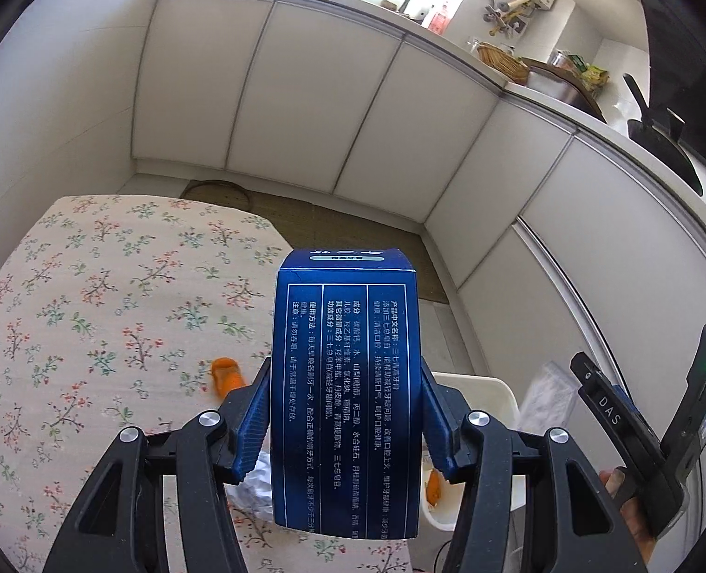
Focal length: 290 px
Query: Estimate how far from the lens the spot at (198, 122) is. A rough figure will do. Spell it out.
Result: Seventy-four centimetres.
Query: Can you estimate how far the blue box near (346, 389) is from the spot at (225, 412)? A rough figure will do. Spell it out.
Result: Four centimetres.
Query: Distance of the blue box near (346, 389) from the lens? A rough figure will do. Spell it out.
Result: Nine centimetres.
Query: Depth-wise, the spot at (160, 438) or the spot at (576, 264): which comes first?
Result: The spot at (160, 438).
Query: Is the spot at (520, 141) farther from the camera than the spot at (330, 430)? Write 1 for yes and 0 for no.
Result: 1
